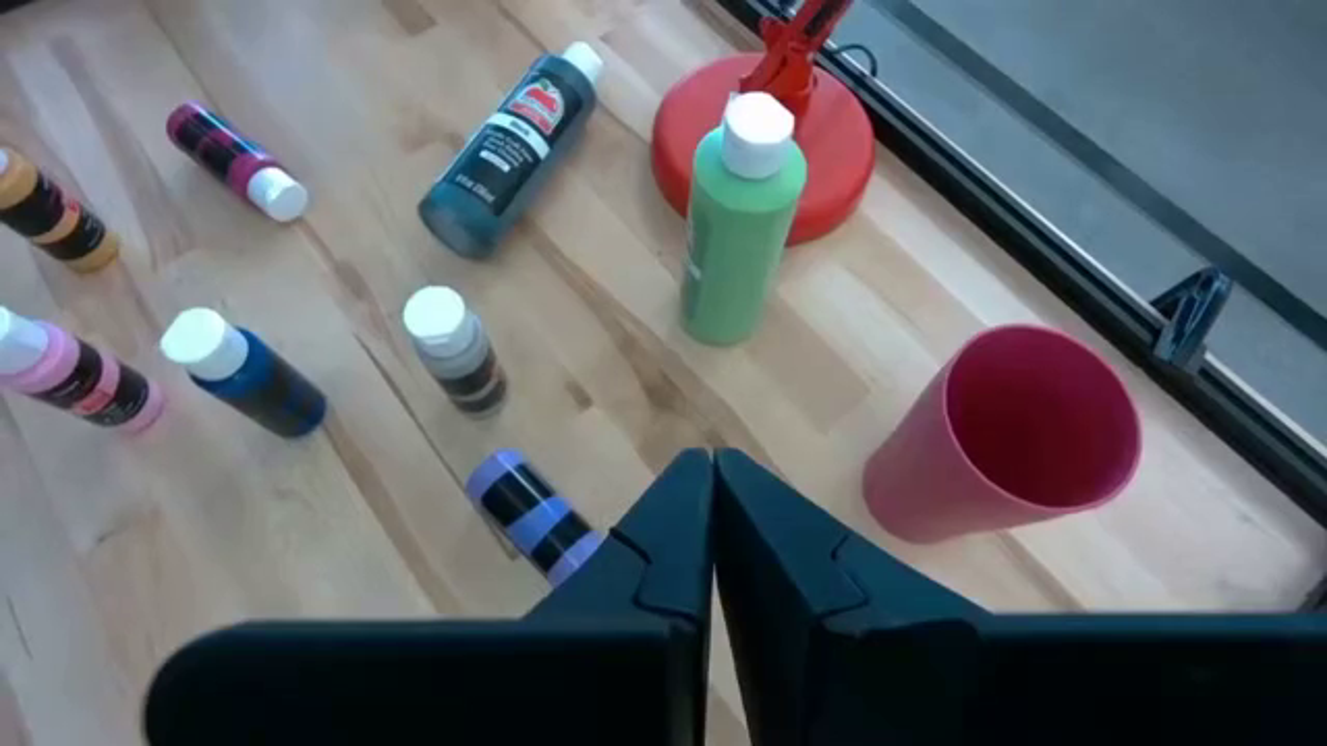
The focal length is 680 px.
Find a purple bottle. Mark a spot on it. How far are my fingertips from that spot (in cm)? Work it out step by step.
Where the fingertips would meet: at (725, 481), depth ≈ 10.9 cm
Purple bottle: at (527, 508), depth ≈ 33.0 cm
Forward = object depth − fingertip depth = 33.0 − 10.9 = 22.1 cm
Right of the fingertips ≈ -7.5 cm
Down from the fingertips ≈ 5.1 cm
Total distance = √(forward² + right² + down²) = √(22.1² + (-7.5)² + 5.1²) = 23.9 cm
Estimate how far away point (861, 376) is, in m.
0.398
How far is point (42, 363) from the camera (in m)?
0.308
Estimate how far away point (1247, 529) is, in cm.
36.4
